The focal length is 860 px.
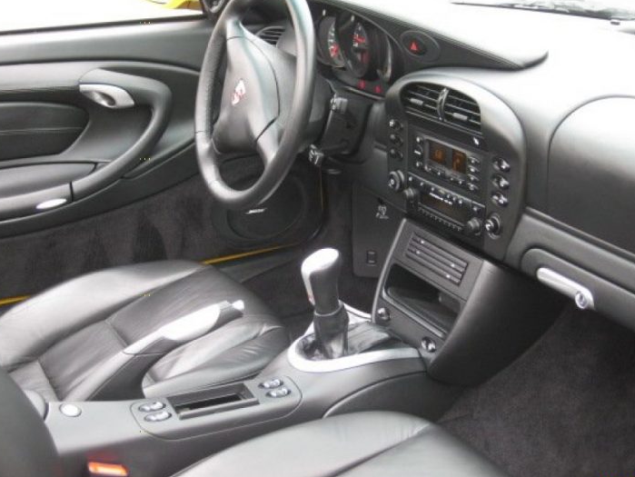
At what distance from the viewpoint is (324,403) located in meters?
1.55

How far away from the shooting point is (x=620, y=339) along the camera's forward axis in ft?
6.07

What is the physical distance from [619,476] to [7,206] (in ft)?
5.38

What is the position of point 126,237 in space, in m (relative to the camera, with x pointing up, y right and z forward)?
(0.00, -0.53, 2.40)

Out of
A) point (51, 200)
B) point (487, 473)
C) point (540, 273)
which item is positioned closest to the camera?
point (487, 473)

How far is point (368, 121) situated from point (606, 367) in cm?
77

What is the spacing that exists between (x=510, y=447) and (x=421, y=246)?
481mm

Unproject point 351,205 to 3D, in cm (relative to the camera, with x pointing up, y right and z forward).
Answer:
(9, 10, 247)

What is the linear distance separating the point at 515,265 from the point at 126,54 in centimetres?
130

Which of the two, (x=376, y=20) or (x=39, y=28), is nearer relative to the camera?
(x=376, y=20)

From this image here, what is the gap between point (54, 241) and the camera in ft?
7.67

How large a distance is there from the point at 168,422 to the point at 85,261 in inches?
42.5

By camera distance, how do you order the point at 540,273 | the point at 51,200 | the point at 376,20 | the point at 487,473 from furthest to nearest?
the point at 51,200 → the point at 376,20 → the point at 540,273 → the point at 487,473

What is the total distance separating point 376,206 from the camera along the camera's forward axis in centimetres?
232

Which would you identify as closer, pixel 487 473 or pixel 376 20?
pixel 487 473

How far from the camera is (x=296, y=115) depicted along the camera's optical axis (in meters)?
1.56

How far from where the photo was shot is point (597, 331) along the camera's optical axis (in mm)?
1861

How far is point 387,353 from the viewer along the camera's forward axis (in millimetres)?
1680

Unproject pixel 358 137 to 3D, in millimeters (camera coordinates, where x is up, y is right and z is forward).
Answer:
(237, 96, 2024)

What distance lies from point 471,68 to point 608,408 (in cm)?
81

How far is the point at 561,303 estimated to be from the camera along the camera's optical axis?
177 centimetres

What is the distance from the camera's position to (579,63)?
1.51 meters

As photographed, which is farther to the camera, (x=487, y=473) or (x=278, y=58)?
(x=278, y=58)
